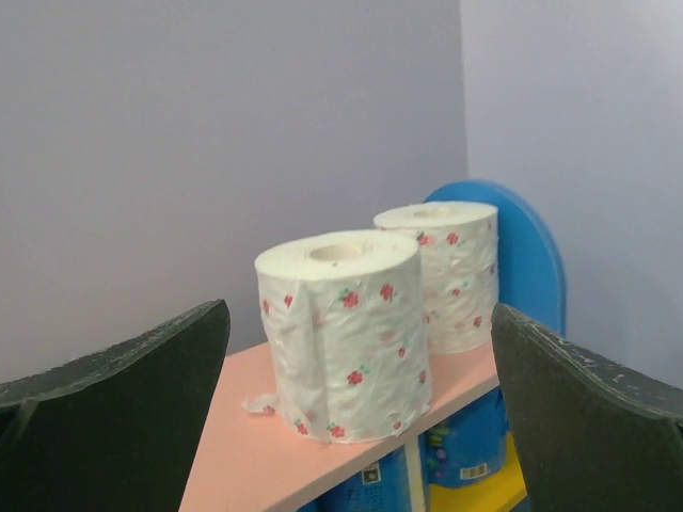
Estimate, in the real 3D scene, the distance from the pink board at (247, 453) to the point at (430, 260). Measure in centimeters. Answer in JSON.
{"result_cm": 19.5}
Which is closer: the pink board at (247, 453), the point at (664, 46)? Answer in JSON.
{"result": "pink board at (247, 453)"}
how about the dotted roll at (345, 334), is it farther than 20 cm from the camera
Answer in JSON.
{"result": true}
